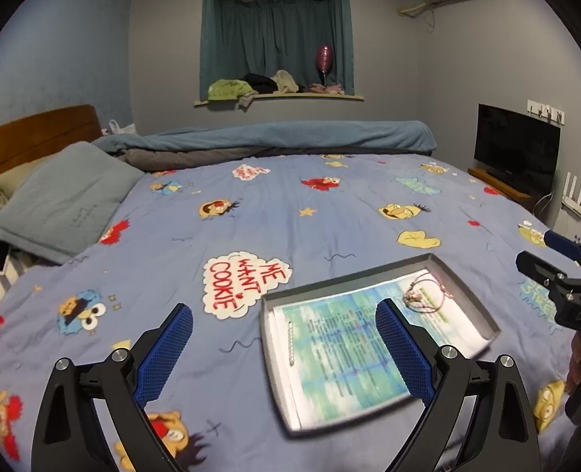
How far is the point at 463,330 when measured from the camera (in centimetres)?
25.2

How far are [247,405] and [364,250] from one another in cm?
33.7

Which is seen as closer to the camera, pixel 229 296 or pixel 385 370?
pixel 385 370

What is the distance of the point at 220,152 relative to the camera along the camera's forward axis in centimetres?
99.9

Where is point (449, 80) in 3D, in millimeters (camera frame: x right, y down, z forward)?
(1452, -1415, 1433)

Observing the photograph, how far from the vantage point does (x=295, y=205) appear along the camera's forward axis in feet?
2.04

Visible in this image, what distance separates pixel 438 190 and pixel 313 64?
96.40 inches

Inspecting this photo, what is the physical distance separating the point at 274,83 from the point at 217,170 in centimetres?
164.3

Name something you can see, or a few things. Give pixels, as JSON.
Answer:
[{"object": "pearl strand", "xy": [290, 342]}]

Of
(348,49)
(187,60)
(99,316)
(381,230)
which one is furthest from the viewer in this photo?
(348,49)

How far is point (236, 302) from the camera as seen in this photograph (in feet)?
1.11

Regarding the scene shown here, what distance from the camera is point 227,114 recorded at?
1.92m

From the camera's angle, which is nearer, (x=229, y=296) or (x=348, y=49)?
(x=229, y=296)

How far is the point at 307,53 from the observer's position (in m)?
2.17

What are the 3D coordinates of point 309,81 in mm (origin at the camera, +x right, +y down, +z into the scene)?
(233, -1841, 2372)

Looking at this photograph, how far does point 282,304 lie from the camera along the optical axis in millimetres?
328

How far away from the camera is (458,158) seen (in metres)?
1.60

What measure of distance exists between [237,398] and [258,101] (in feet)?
7.31
